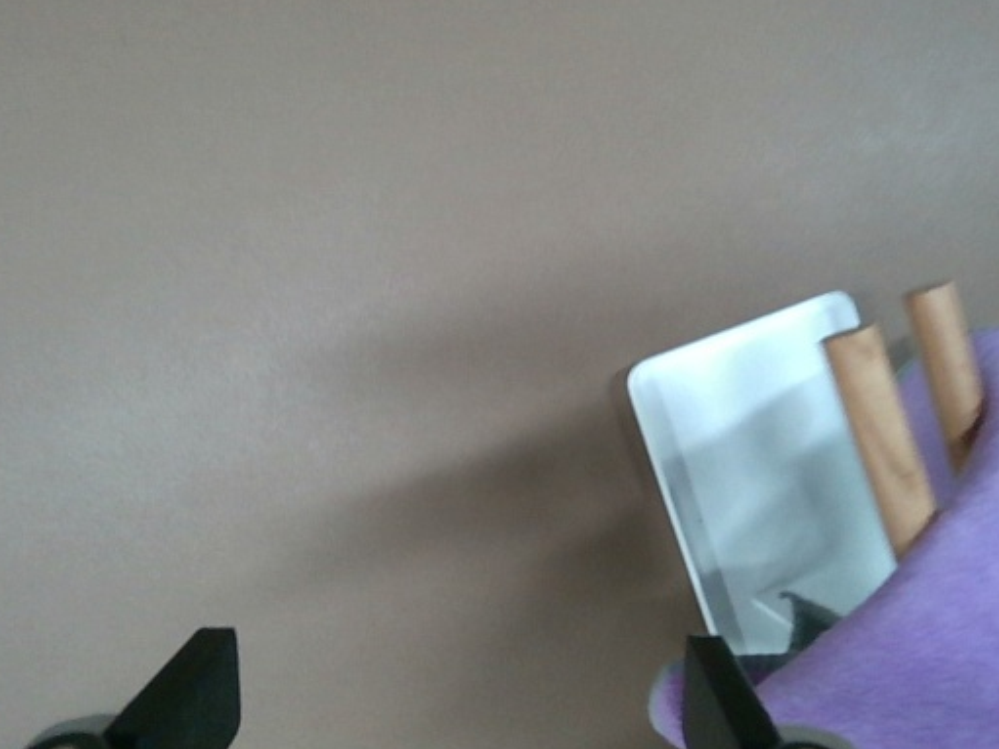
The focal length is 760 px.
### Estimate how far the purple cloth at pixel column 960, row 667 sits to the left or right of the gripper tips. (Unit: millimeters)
130 mm right

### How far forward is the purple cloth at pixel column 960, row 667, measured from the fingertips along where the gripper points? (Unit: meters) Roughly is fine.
0.04 m

